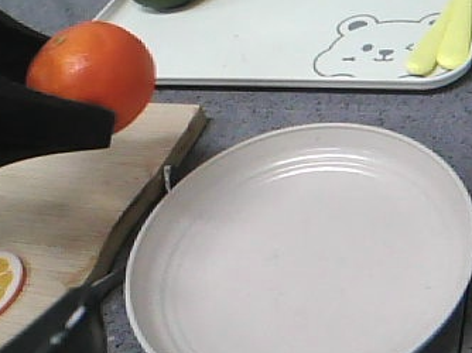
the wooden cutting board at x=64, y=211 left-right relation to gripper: left
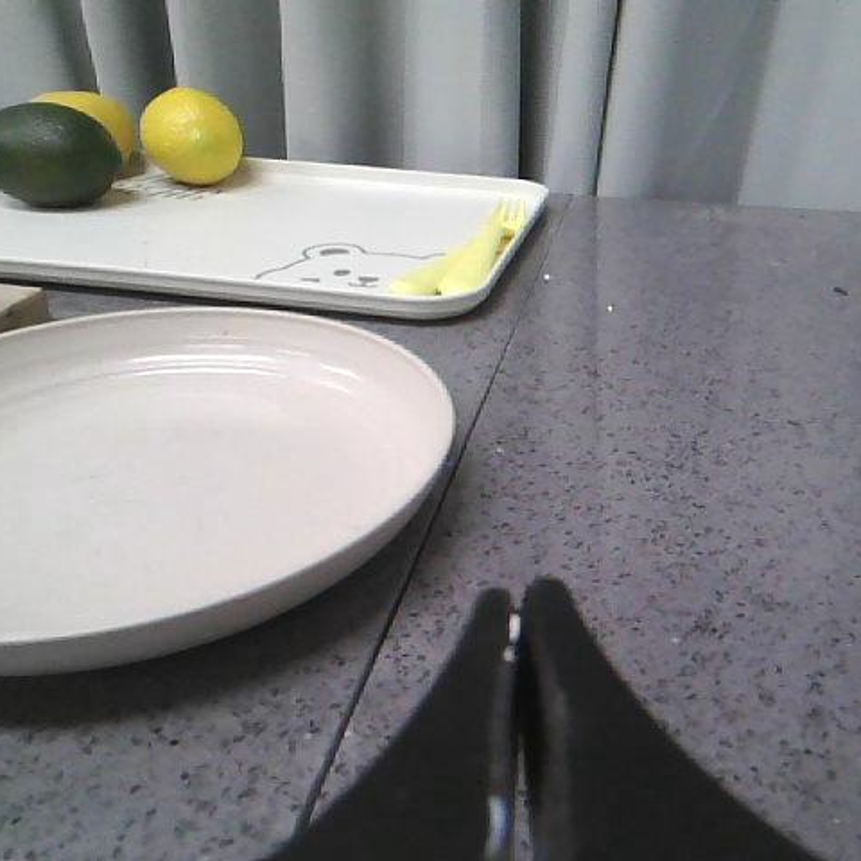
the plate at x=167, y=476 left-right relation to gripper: left
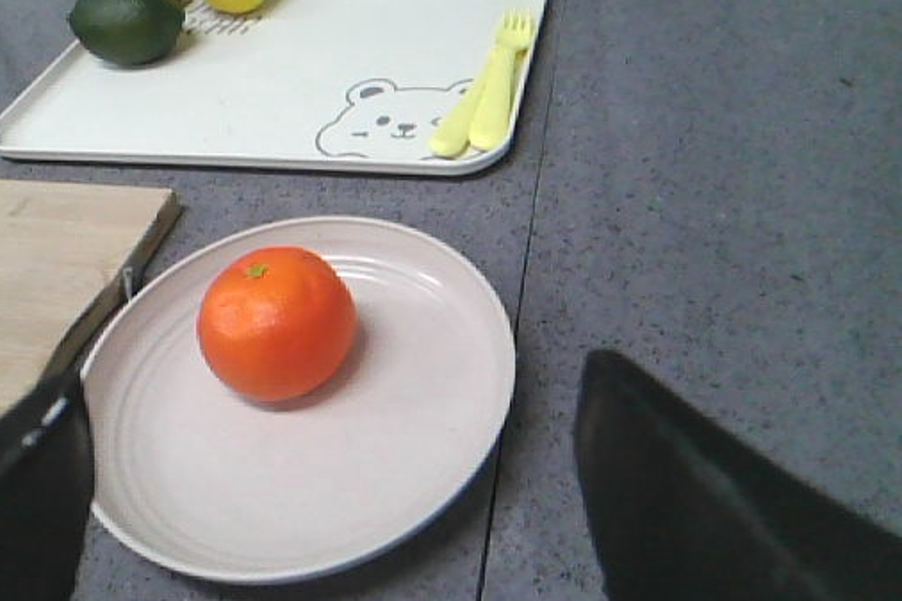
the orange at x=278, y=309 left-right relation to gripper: left
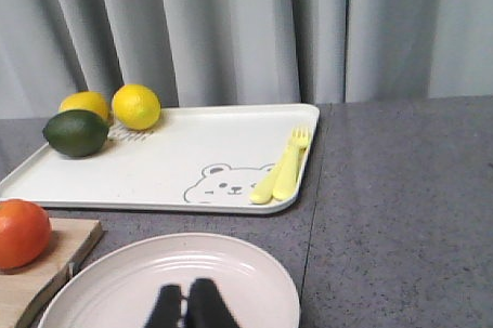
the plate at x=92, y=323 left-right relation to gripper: left
